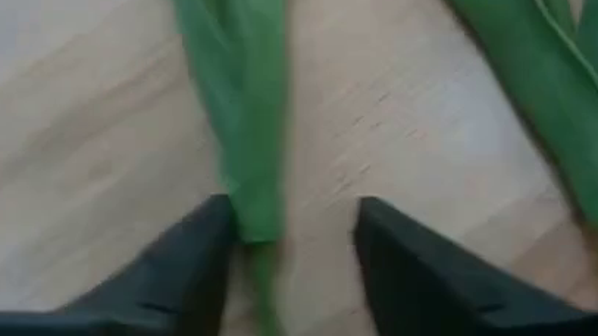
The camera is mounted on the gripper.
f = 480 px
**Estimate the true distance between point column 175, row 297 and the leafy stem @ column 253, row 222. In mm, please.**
Straight line: 37 mm.

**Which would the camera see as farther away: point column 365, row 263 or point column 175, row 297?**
Point column 365, row 263 lies farther out.

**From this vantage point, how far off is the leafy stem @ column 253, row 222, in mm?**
Depth: 98 mm.

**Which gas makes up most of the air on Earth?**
Nitrogen

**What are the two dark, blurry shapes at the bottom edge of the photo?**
Gripper fingers

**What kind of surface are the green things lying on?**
A pale wood-look surface

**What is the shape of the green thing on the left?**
Long and narrow, tapering downward

